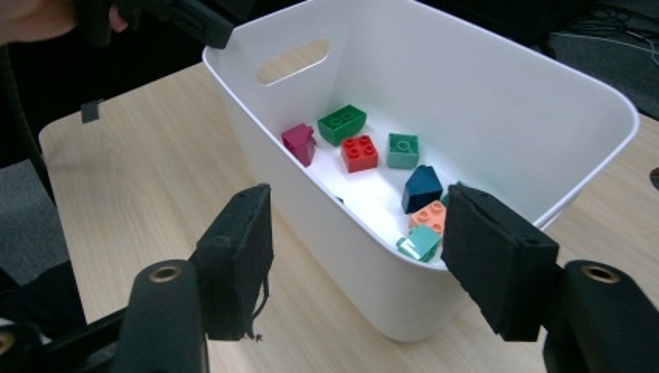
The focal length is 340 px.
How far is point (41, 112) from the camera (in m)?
0.95
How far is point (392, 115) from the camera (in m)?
0.38
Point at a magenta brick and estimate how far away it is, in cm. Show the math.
Position in the image: (299, 143)
Edges: (294, 128), (310, 161)
Size in the image = √((310 − 294)² + (161 − 128)²) = 37 px
True size ≈ 3.9 cm
Depth = focal length × true size ÷ size in the image = 340 × 3.9 ÷ 37 = 35.8 cm
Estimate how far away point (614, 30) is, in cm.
168.0
